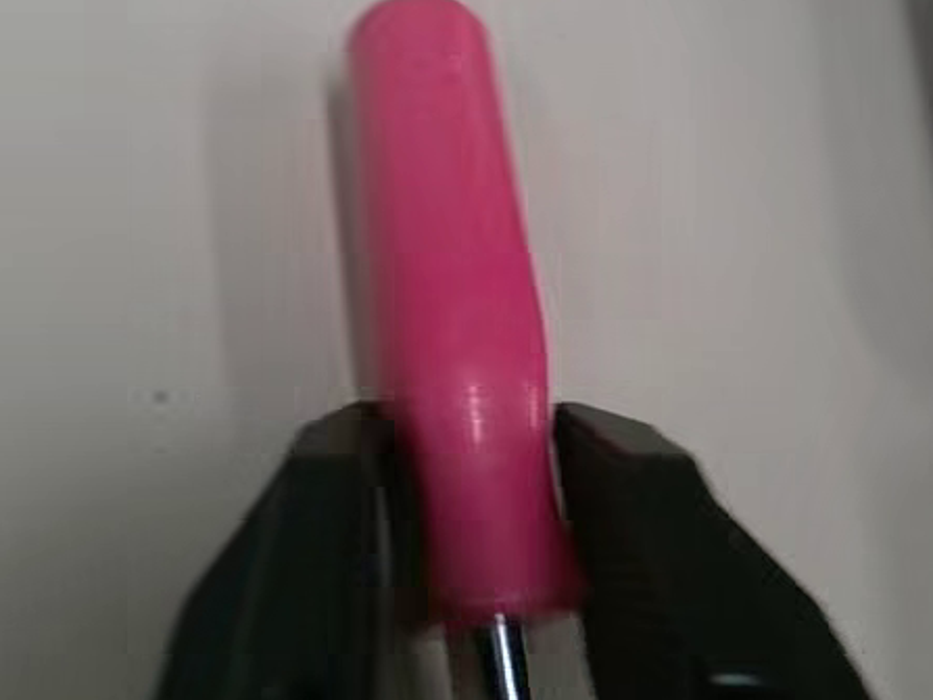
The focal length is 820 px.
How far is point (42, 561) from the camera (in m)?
0.10
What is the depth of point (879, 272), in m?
0.13
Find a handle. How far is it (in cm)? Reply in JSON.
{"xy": [462, 354], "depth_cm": 9.3}
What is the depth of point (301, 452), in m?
0.08
